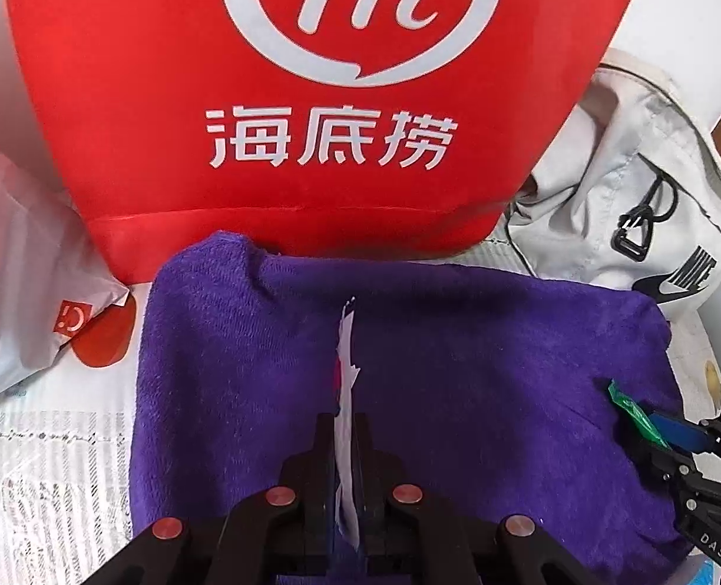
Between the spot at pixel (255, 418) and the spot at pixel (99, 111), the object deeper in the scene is the spot at pixel (255, 418).
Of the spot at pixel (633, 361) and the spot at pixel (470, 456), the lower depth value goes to the spot at pixel (470, 456).
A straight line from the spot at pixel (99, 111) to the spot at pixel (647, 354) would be 0.349 m long.
